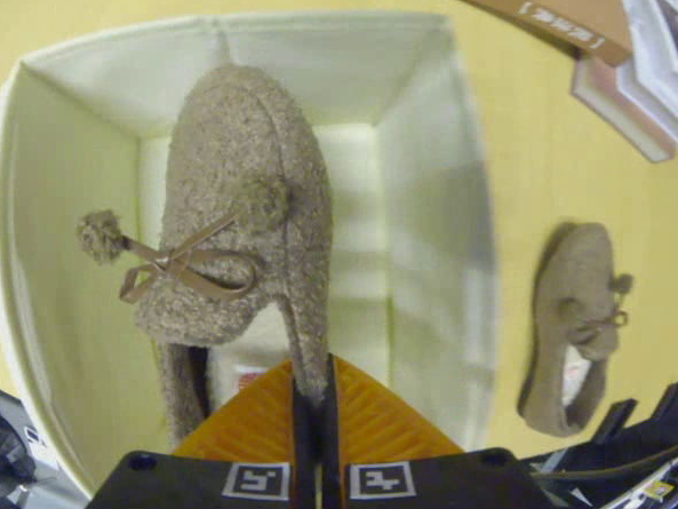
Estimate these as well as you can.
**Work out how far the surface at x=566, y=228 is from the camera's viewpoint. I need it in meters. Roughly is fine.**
0.32 m from the camera.

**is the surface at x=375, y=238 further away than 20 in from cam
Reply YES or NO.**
NO

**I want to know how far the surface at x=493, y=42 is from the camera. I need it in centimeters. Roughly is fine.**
30 cm, roughly.

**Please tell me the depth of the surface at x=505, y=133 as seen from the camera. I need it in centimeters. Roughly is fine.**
Estimated at 31 cm.

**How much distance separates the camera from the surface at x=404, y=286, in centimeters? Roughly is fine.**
Depth: 25 cm.

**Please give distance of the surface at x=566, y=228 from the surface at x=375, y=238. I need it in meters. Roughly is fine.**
Around 0.20 m, point to point.

